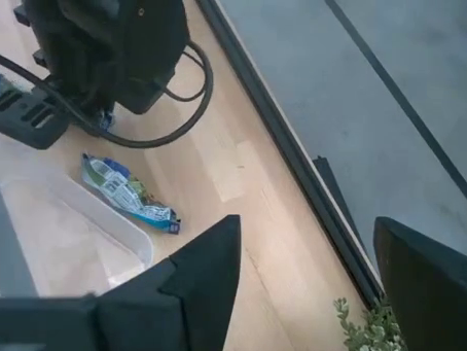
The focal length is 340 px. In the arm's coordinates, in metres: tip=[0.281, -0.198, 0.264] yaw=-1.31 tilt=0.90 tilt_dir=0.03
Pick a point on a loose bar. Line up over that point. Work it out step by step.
Loose bar: at (129, 190)
Spot straight below the gripper: (213, 329)
Gap right in the image ≈ -0.106 m
Gap up in the image ≈ 0.131 m
Image right, in the arm's axes = (cos(yaw), sin(yaw)) = (cos(-1.31), sin(-1.31)) = (0.258, -0.966)
Image up, in the arm's axes = (-sin(yaw), cos(yaw)) = (0.966, 0.258)
Move = gap right × image right + gap up × image up = -0.106 × (0.258, -0.966) + 0.131 × (0.966, 0.258) = (0.099, 0.136) m
Target = tip + move = (0.281, -0.198) + (0.099, 0.136) = (0.380, -0.062) m
Distance to move = √(0.099² + 0.136²) = 0.168 m
Lined up already (within 0.02 m)? 0.168 ≥ 0.02, so no
